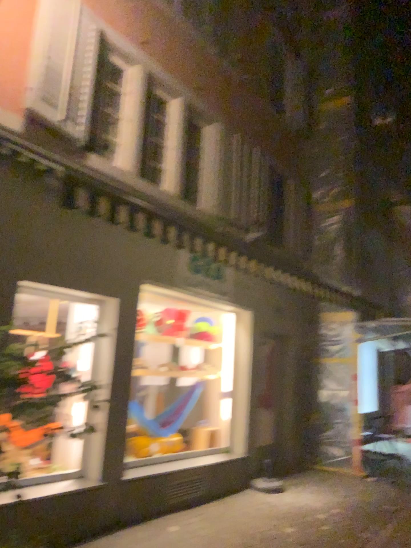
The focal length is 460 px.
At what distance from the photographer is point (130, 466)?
4.47 metres

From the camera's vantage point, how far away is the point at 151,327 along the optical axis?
15.9 ft

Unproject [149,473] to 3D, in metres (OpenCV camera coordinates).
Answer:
(-0.54, 2.04, 4.57)

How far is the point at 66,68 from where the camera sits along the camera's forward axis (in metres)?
4.12

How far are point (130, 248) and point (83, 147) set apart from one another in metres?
1.07

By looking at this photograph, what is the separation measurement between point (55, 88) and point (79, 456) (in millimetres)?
3357

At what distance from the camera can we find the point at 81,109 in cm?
420

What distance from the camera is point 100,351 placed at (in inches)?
178

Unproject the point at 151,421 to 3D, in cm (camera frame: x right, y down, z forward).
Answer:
(-55, 160, 478)

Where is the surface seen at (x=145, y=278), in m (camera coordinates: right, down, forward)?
(-0.62, 0.11, 4.80)

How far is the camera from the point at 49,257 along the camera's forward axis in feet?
13.7

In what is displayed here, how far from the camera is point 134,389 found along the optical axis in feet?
15.2

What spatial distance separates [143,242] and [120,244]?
0.26m

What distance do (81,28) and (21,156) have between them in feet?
4.20

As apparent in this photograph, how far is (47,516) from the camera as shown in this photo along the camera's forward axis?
150 inches

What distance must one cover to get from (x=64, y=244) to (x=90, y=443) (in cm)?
185

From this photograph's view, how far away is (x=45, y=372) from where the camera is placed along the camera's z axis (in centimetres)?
263
